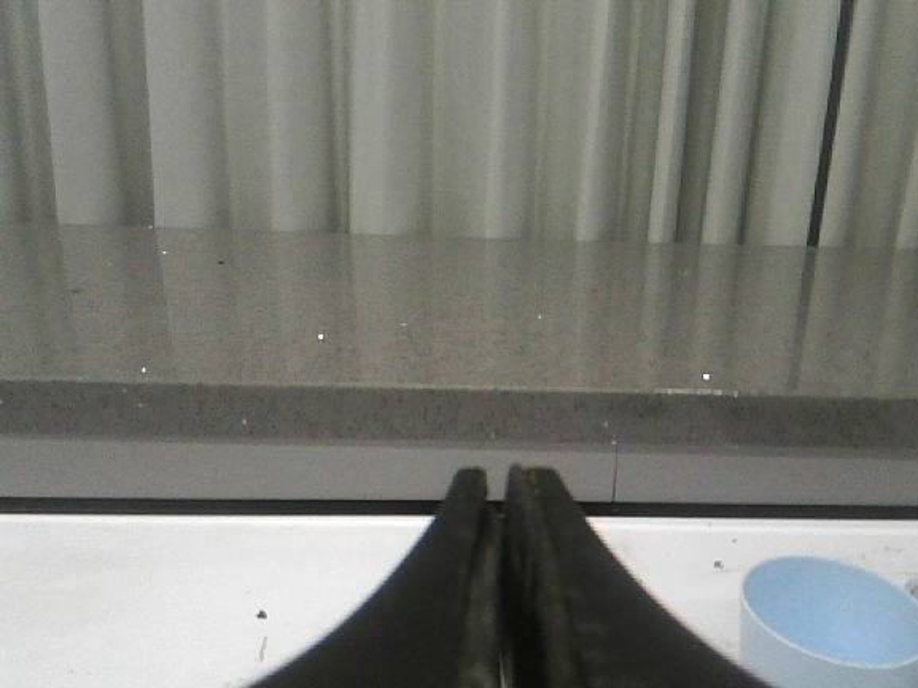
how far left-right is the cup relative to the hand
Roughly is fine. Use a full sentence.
To be in line with the cup, the fingertips should slide 15 cm to the right.
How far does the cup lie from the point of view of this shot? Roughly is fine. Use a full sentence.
By my estimate, the cup is 36 cm from the camera.
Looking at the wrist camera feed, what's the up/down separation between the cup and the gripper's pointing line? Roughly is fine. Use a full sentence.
To bring the jaws onto the cup vertically in the wrist view, the gripper should travel 18 cm down.
